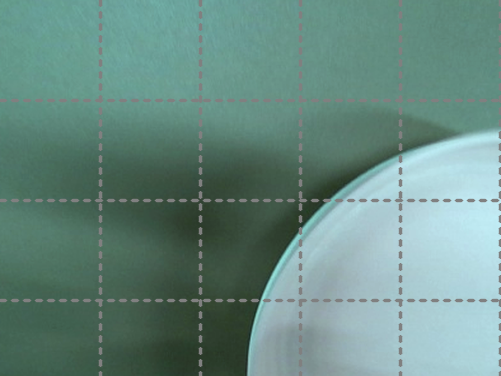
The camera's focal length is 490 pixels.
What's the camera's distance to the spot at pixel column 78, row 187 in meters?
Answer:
0.200 m
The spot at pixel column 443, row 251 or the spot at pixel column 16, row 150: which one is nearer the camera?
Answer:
The spot at pixel column 16, row 150
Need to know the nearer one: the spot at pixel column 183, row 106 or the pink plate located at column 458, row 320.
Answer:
The spot at pixel column 183, row 106
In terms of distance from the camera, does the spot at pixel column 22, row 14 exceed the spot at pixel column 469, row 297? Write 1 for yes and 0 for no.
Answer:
0
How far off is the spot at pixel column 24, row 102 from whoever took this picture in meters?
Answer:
0.191 m
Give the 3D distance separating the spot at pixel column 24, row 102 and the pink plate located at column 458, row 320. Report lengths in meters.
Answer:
0.217 m
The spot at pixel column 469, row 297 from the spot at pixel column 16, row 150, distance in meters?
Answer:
0.213 m
